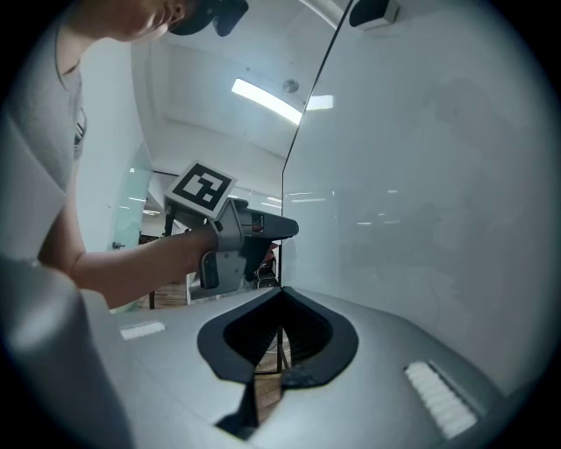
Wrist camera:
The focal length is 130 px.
Q: What's the range from the camera to the point at (x=231, y=166) in cm? Just the number.
A: 262.9
Q: What's the range from the camera to the point at (x=387, y=199) in cm? Just the number.
A: 15.0
Q: What's the range from the camera to the point at (x=223, y=138) in cm? Just the number.
A: 248.6
Q: What's the range from the camera to the point at (x=344, y=150) in cm? Just the number.
A: 24.6
Q: What's the range from the camera to the point at (x=243, y=177) in cm? Just the number.
A: 275.9
Q: What's the range from the camera to the point at (x=181, y=269) in cm? Just the number.
A: 13.4
Q: Estimate depth: the point at (x=170, y=269). Use cm. Just the number.
A: 12.5
